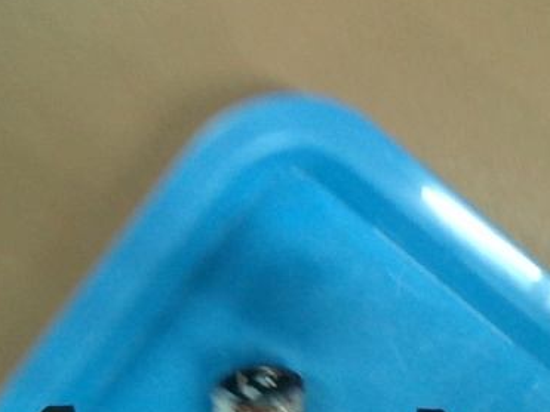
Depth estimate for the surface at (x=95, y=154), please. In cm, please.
19.4 centimetres.
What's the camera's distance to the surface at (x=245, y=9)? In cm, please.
18.7 centimetres.
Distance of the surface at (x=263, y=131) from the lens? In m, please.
0.160 metres.
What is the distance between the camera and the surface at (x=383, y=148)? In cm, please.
16.0 centimetres.
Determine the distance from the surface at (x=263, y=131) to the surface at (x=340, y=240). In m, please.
0.054 metres.
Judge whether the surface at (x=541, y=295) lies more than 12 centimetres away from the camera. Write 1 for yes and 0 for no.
1
